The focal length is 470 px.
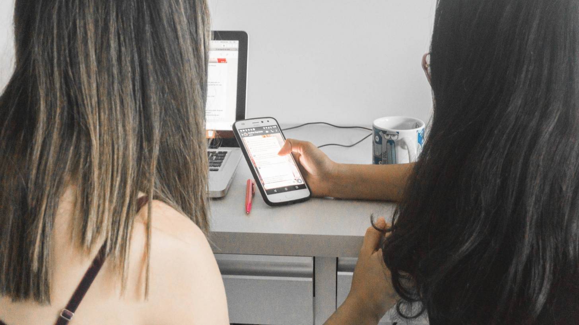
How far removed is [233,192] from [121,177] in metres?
0.42

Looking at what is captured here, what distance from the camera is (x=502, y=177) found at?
49cm

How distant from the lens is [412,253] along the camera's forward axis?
0.59m

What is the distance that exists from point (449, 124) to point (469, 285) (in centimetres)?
18

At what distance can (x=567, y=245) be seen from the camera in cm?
48

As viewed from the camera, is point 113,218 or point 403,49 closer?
point 113,218

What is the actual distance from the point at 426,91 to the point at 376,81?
14cm

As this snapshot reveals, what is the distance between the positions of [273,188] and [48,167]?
45 cm

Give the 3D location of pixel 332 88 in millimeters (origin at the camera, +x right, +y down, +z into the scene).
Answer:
(118, -204, 1291)

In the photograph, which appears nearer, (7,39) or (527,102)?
(527,102)

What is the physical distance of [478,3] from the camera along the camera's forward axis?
474mm

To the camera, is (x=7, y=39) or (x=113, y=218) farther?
(x=7, y=39)

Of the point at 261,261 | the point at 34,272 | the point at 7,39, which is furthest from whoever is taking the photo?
the point at 7,39

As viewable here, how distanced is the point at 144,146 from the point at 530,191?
1.32 feet

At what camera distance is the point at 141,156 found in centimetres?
50

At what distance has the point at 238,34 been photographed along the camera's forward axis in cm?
107

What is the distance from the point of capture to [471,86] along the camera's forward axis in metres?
0.50

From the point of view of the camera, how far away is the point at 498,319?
51 centimetres

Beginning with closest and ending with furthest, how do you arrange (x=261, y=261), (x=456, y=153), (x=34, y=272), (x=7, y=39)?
(x=34, y=272) < (x=456, y=153) < (x=261, y=261) < (x=7, y=39)

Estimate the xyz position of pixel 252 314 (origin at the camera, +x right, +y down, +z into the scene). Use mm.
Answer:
(-69, 284, 870)

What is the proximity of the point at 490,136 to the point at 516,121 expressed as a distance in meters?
0.03

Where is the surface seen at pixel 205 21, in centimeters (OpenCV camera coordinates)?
(-10, -17, 56)

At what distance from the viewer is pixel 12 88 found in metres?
0.49
